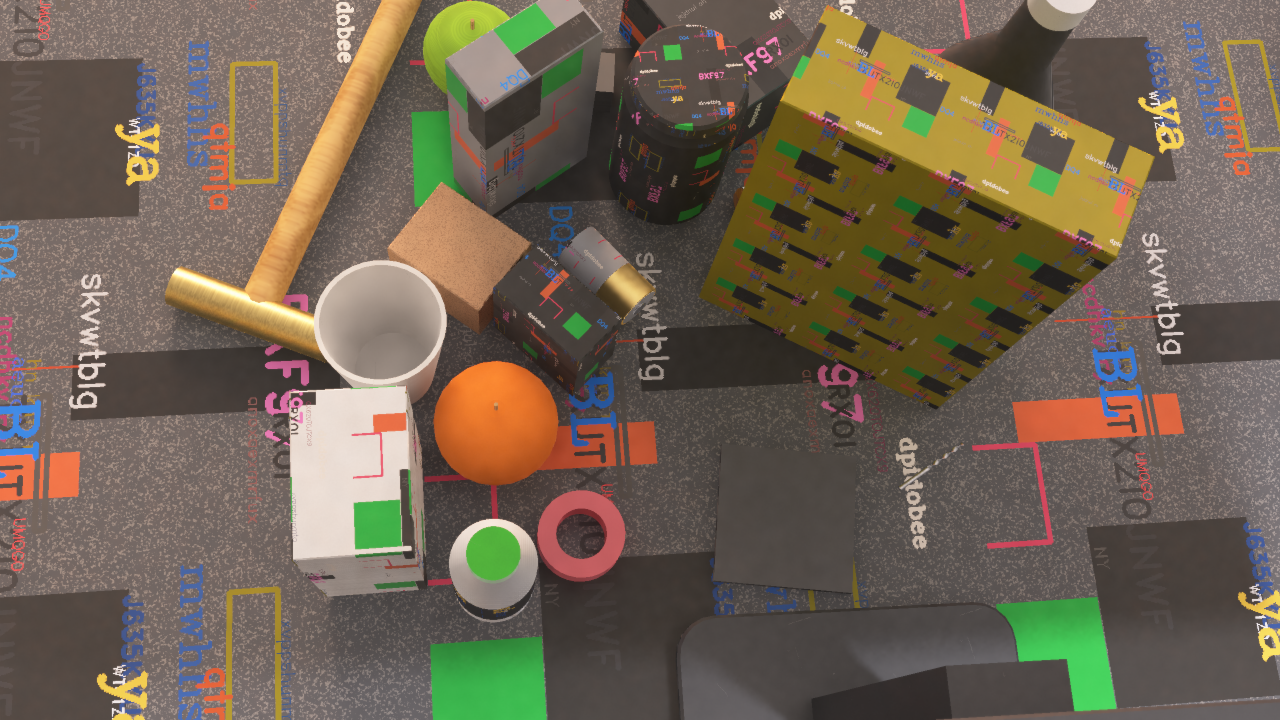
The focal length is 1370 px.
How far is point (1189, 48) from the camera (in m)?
1.031
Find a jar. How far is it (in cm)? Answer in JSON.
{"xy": [677, 123], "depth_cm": 80.8}
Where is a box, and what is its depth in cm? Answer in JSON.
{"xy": [522, 102], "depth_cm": 80.1}
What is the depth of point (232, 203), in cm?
92.1
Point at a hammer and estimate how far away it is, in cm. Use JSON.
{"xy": [301, 205], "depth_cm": 89.8}
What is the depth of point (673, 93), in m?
0.814
